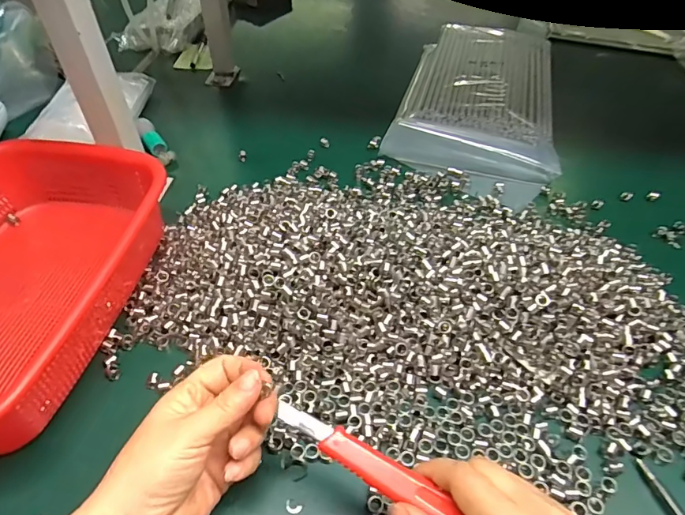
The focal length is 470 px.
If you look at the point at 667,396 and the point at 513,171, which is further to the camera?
the point at 513,171

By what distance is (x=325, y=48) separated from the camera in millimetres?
893

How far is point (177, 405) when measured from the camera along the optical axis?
0.28 metres

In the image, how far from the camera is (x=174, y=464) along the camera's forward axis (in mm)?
246

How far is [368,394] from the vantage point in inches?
14.01

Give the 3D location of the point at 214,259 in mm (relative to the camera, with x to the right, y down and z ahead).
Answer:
(-115, 2, 422)

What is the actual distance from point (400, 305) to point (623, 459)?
188mm

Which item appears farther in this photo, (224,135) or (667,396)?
(224,135)

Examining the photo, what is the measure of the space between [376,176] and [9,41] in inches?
23.89

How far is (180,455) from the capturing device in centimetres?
24.8

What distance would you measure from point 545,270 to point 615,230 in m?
0.19

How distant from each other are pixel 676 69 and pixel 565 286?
62.7 centimetres

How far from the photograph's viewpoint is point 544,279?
391mm

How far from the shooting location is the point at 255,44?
85.8cm

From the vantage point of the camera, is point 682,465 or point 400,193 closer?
point 682,465

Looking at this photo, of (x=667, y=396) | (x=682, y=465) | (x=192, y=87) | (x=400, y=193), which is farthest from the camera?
(x=192, y=87)

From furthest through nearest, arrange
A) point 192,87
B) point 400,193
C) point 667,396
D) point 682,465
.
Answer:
point 192,87 > point 400,193 > point 667,396 > point 682,465

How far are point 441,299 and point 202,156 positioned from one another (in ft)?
1.77

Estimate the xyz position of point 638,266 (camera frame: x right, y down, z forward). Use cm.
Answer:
(28.0, 0.9, 44.3)

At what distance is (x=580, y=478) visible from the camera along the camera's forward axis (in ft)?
1.03

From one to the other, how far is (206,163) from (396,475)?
0.64 metres

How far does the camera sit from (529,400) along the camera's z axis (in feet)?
1.15

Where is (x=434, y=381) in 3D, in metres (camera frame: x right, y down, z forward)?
(0.072, 0.097, 0.367)
